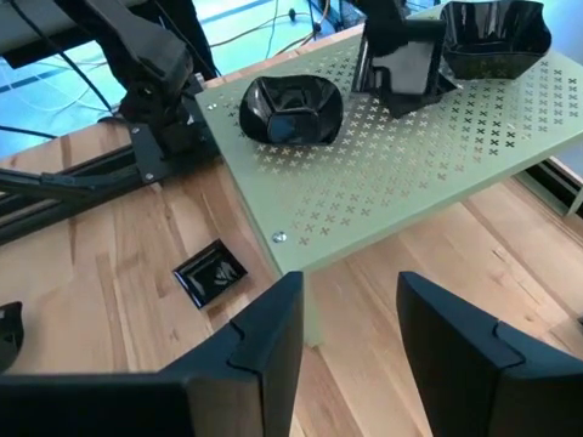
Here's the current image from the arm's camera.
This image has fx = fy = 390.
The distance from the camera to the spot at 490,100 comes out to 32.2 centimeters.
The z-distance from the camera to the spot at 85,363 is 40.9 centimeters.
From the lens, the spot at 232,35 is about 251.4 centimeters away.
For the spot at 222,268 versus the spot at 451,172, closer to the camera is the spot at 451,172.
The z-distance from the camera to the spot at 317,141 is 30.6 centimeters.
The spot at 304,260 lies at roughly 25.9 centimeters from the camera.
